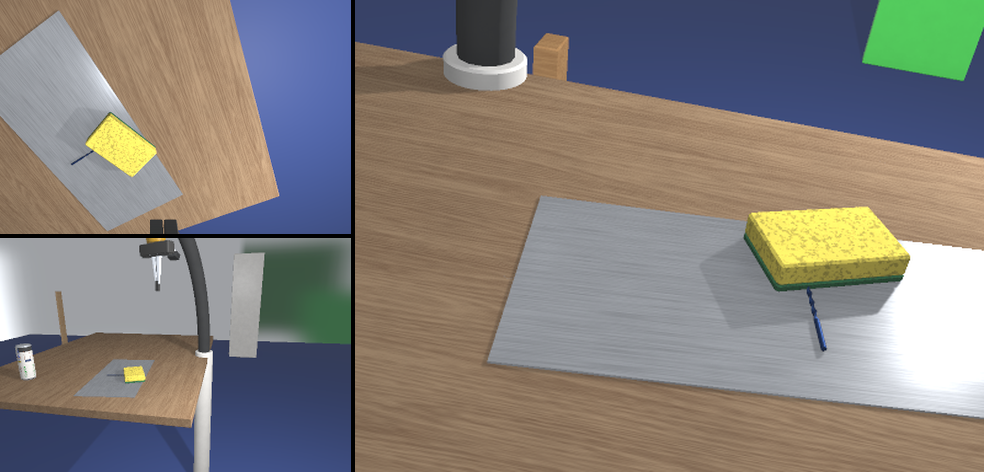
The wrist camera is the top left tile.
The gap from the gripper tips to the sponge @ (121,144) is around 313 millimetres.
